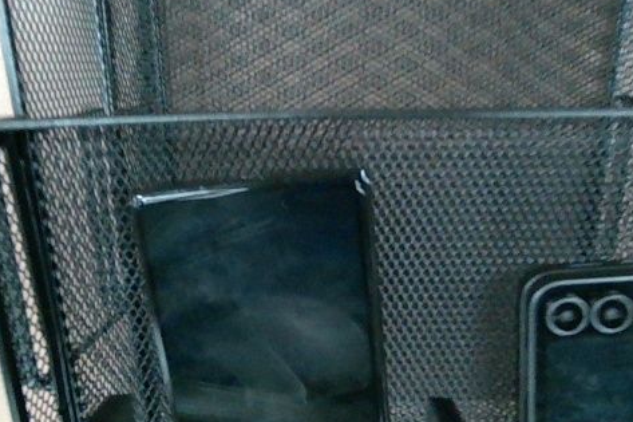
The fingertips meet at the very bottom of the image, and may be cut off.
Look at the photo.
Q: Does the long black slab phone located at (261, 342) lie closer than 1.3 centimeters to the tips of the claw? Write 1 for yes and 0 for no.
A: 0
